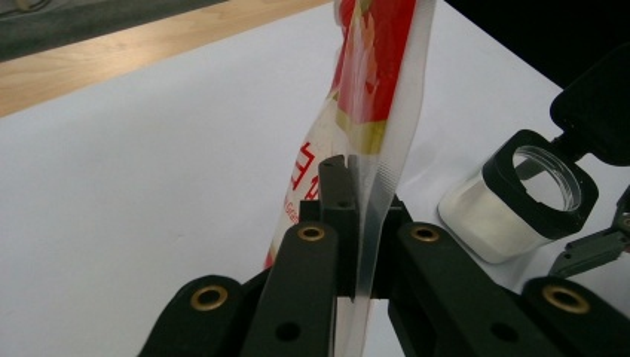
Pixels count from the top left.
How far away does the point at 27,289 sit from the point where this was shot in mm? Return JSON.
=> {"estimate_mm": 193}
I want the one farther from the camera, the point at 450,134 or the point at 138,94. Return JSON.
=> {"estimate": "point at 450,134"}
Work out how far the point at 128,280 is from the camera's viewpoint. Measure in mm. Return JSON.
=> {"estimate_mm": 208}
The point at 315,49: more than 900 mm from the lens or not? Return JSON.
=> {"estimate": false}
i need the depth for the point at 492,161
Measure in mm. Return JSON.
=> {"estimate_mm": 233}
